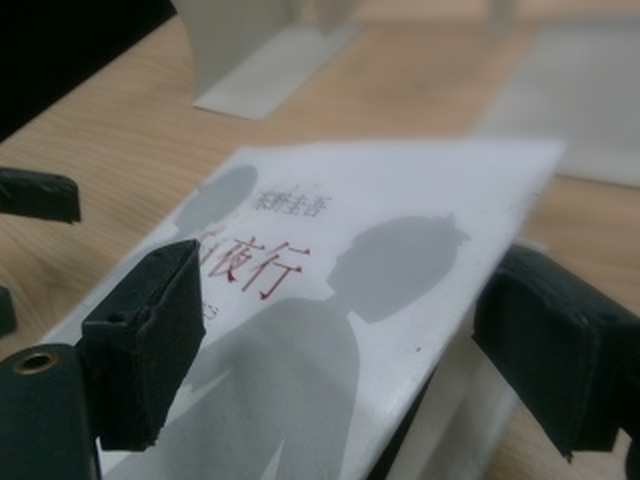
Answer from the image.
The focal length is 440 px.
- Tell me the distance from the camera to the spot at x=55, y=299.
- 24.4 cm
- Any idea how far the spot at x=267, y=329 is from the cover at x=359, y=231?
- 3.1 cm
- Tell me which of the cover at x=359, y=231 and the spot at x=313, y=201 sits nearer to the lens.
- the cover at x=359, y=231
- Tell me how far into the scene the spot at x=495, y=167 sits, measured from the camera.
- 9.6 cm
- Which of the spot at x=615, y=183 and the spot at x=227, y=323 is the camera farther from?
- the spot at x=615, y=183
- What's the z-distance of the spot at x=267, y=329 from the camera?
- 9.5 cm
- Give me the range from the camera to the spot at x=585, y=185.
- 18.2 cm
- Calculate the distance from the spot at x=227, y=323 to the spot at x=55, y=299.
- 19.1 cm
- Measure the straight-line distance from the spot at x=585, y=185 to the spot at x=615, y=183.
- 1.0 cm
